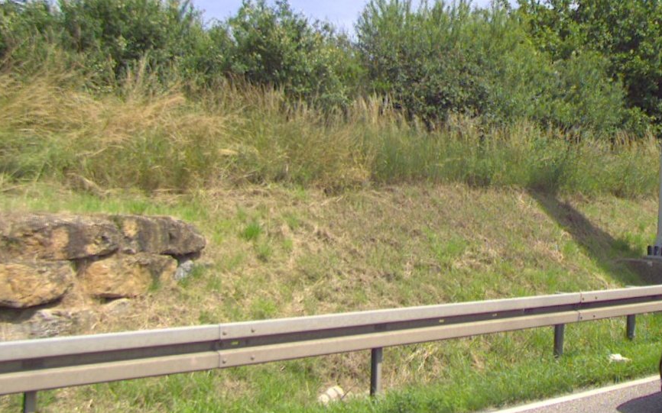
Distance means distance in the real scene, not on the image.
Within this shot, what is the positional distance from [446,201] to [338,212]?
212cm

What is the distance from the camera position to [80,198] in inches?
366

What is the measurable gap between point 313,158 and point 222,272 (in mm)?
3057

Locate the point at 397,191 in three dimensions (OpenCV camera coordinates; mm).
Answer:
(1074, -226, 11942)

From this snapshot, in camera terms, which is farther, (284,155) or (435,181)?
(435,181)

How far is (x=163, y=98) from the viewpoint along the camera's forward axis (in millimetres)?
10863

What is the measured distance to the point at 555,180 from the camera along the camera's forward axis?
14568mm

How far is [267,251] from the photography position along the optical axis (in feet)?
31.4

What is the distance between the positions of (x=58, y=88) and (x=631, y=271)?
30.6ft

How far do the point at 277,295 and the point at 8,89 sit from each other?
14.3ft

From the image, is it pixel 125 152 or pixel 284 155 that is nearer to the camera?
pixel 125 152

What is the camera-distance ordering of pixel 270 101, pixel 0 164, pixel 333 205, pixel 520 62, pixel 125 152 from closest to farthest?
pixel 0 164 → pixel 125 152 → pixel 333 205 → pixel 270 101 → pixel 520 62

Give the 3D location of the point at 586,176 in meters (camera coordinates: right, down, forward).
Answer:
(5.26, -0.59, 15.06)

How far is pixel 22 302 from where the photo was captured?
706cm

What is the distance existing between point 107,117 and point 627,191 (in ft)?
35.1

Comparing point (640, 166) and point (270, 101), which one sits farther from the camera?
point (640, 166)

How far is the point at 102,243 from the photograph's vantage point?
7.70 metres

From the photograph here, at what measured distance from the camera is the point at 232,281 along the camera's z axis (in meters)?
8.86

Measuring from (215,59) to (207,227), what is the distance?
4.47 m

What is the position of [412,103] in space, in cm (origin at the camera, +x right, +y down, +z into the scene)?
(157, -188, 1436)

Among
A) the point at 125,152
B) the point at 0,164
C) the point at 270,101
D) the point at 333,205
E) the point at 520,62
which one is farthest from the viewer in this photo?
the point at 520,62

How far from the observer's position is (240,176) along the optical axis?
425 inches

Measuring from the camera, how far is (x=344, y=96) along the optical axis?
14334mm
